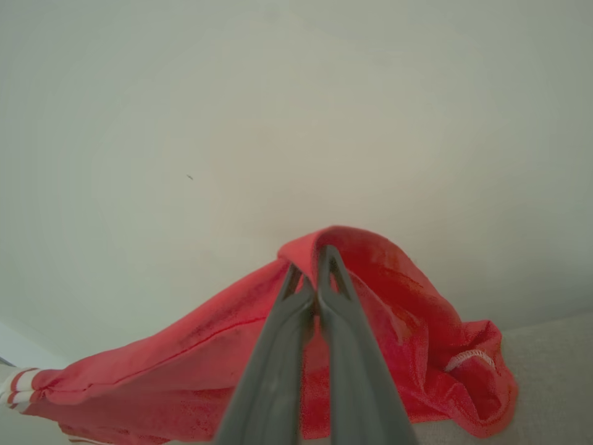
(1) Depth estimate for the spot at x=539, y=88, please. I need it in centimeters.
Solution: 19.2 centimeters.
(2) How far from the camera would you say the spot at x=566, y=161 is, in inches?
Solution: 8.2 inches.
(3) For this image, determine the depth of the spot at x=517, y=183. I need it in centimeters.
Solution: 23.0 centimeters.
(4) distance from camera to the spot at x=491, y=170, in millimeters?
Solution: 233 millimeters.
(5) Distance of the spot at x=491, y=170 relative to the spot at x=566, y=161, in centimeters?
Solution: 5.3 centimeters.
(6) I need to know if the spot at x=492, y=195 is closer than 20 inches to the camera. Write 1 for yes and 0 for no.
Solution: 1
